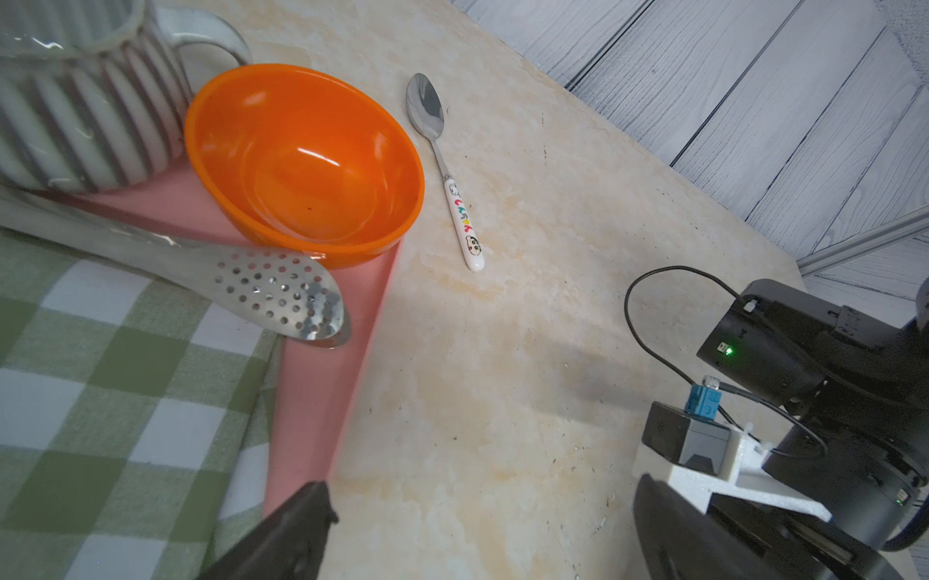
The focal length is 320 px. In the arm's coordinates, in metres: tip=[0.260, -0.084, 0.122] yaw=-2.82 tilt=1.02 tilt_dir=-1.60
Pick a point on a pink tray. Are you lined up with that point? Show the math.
Pink tray: pixel (321, 401)
Where the gripper would land if it went straight down: (377, 485)
Error right in the image ≈ -0.037 m
Error up in the image ≈ 0.040 m
Image right, in the arm's axes = (cos(yaw), sin(yaw)) = (cos(-2.82), sin(-2.82)) = (-0.949, -0.316)
Image up, in the arm's axes = (-sin(yaw), cos(yaw)) = (0.316, -0.949)
Move = error right * image right + error up * image up = -0.037 * (-0.949, -0.316) + 0.040 * (0.316, -0.949) = (0.048, -0.026) m
New position = tip + move = (0.260, -0.084) + (0.048, -0.026) = (0.308, -0.110) m
Distance to move = sqrt(0.048^2 + (-0.026)^2) = 0.055 m
Lined up (within 0.02 m)? 0.055 >= 0.02, so no
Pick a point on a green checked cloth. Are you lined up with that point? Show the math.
Green checked cloth: pixel (100, 376)
Where the gripper would land if it went straight down: (377, 485)
Error right in the image ≈ -0.120 m
Error up in the image ≈ 0.038 m
Image right, in the arm's axes = (cos(yaw), sin(yaw)) = (cos(-2.82), sin(-2.82)) = (-0.949, -0.316)
Image up, in the arm's axes = (-sin(yaw), cos(yaw)) = (0.316, -0.949)
Move = error right * image right + error up * image up = -0.120 * (-0.949, -0.316) + 0.038 * (0.316, -0.949) = (0.126, 0.002) m
New position = tip + move = (0.260, -0.084) + (0.126, 0.002) = (0.386, -0.082) m
Distance to move = sqrt(0.126^2 + 0.002^2) = 0.126 m
Lined up (within 0.02 m)? 0.126 >= 0.02, so no
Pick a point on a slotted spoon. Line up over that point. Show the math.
Slotted spoon: pixel (281, 290)
Where the gripper would land if it went straight down: (377, 485)
Error right in the image ≈ -0.065 m
Error up in the image ≈ 0.072 m
Image right, in the arm's axes = (cos(yaw), sin(yaw)) = (cos(-2.82), sin(-2.82)) = (-0.949, -0.316)
Image up, in the arm's axes = (-sin(yaw), cos(yaw)) = (0.316, -0.949)
Move = error right * image right + error up * image up = -0.065 * (-0.949, -0.316) + 0.072 * (0.316, -0.949) = (0.084, -0.048) m
New position = tip + move = (0.260, -0.084) + (0.084, -0.048) = (0.344, -0.132) m
Distance to move = sqrt(0.084^2 + (-0.048)^2) = 0.097 m
Lined up before the move (within 0.02 m)? 0.097 >= 0.02, so no
